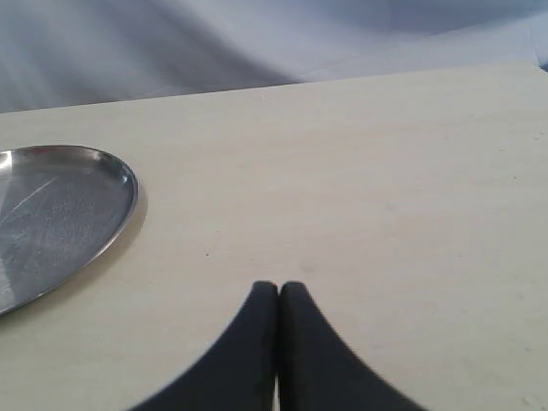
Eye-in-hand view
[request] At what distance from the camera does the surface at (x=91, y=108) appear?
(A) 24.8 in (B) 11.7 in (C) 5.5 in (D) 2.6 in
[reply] (A)
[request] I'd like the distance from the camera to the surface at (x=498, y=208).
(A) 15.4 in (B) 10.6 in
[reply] (A)
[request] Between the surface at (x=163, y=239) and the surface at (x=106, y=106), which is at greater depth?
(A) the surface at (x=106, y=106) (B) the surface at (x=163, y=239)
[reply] (A)
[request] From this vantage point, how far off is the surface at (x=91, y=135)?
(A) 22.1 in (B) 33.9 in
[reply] (A)
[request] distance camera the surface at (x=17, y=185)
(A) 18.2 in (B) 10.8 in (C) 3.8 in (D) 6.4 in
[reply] (A)
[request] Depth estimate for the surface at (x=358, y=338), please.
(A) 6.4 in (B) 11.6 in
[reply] (B)
